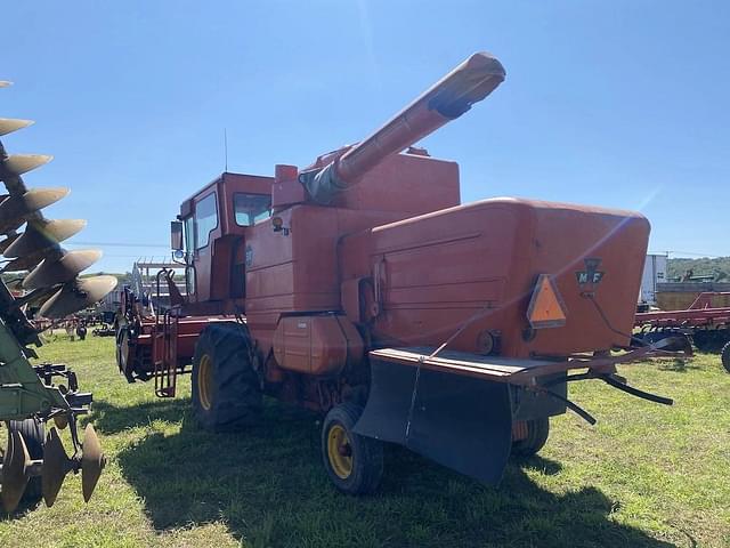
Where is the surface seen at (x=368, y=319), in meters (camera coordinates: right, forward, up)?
(0.03, 4.83, -0.37)

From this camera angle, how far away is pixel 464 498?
436 cm

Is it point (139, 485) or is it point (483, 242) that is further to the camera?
point (139, 485)

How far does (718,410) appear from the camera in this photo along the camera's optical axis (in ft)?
23.4

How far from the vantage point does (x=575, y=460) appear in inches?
207

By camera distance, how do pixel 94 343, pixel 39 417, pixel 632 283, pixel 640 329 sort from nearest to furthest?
pixel 39 417 < pixel 632 283 < pixel 640 329 < pixel 94 343

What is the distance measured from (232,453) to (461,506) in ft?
7.90

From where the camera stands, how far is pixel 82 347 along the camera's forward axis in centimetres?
1827

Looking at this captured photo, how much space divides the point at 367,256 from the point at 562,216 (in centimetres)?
167

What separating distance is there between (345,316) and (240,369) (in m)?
1.73

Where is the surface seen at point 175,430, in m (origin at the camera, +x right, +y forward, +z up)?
(-2.14, 6.62, -1.76)

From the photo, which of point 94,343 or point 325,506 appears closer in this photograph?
point 325,506

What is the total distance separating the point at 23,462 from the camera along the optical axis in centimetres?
357

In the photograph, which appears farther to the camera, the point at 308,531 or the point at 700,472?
the point at 700,472

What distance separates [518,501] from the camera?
14.0ft

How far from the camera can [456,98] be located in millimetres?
3676

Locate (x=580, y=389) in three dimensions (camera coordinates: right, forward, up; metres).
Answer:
(3.08, 8.42, -1.66)

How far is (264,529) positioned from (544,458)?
2.70m

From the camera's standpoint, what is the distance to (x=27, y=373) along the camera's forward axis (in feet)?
11.3

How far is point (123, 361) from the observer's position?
817 cm

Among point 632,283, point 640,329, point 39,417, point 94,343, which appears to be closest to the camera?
point 39,417

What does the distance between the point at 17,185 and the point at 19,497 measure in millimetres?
1914

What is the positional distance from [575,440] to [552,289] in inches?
112
